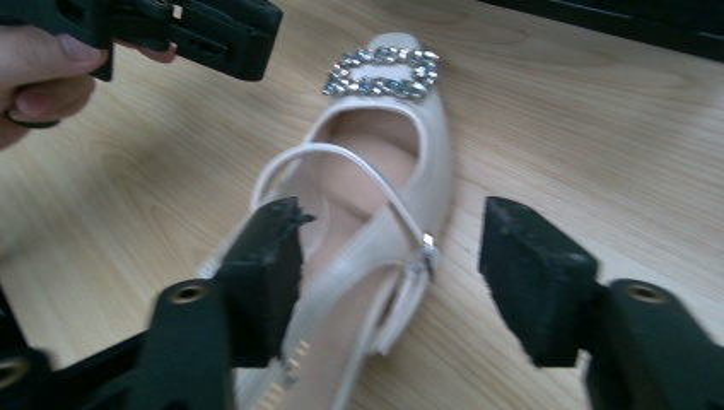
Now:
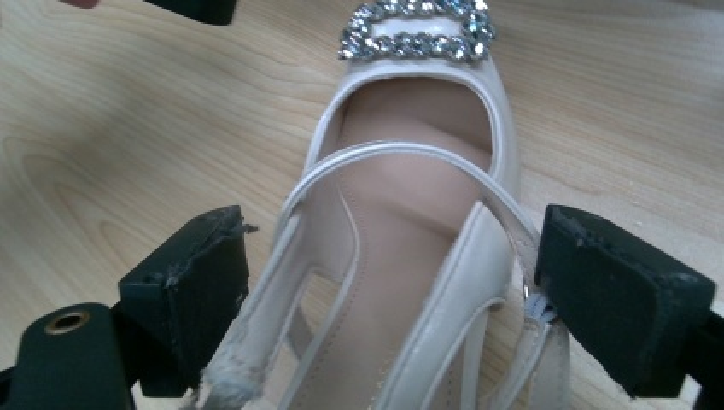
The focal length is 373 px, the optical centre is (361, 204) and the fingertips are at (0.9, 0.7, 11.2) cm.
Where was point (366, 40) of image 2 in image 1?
[343, 81]
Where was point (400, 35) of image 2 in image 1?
[364, 78]
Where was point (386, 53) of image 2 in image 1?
[353, 92]
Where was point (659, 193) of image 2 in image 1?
[561, 204]
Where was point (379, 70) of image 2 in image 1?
[348, 104]
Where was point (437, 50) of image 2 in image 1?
[387, 90]
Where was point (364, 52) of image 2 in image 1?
[338, 90]
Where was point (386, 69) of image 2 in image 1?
[353, 102]
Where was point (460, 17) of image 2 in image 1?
[414, 65]
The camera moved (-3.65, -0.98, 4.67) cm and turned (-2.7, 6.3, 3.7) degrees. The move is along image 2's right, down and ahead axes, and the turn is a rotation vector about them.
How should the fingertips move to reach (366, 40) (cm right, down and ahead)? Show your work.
Match in image 1: (343, 81)
Lens distortion: small
With the camera's turn undone = (343, 81) rotated by (2.7, -6.3, -3.7) degrees = (292, 62)
Parallax in x = 292 - 366 = -74 px
Pixels from centre = 292 - 361 = -69 px
Depth = (focal length · move right - pixels from centre · move ahead) / parallax = (373 · (-3.65) - (-69) · 4.67) / (-74) = (-1361.45 - (-322.23)) / (-74) = -1039.22 / (-74) = 14.0 cm
Right of the camera = (x - centre x) · depth / focal length = (366 - 361) · 14.0 / 373 = 0.2 cm
Down from the camera = (y - centre y) · depth / focal length = (40 - 204) · 14.0 / 373 = -6.2 cm
From the fingertips = (right, down, depth) - fingertips = (0.2, -6.2, 14.0) - (0.9, 0.7, 11.2) = (-0.7, -6.9, 2.8) cm
Would the fingertips close on that exact spot? no
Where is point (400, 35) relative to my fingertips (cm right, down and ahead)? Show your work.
Match in image 1: (364, 78)
Lens distortion: small
With the camera's turn undone = (364, 78) rotated by (2.7, -6.3, -3.7) degrees = (314, 59)
Parallax in x = 314 - 400 = -86 px
Pixels from centre = 314 - 361 = -47 px
Depth = (focal length · move right - pixels from centre · move ahead) / parallax = (373 · (-3.65) - (-47) · 4.67) / (-86) = (-1361.45 - (-219.49)) / (-86) = -1141.96 / (-86) = 13.3 cm
Right of the camera = (x - centre x) · depth / focal length = (400 - 361) · 13.3 / 373 = 1.4 cm
Down from the camera = (y - centre y) · depth / focal length = (35 - 204) · 13.3 / 373 = -6.0 cm
From the fingertips = (right, down, depth) - fingertips = (1.4, -6.0, 13.3) - (0.9, 0.7, 11.2) = (0.5, -6.7, 2.1) cm
Would the fingertips close on that exact spot? no
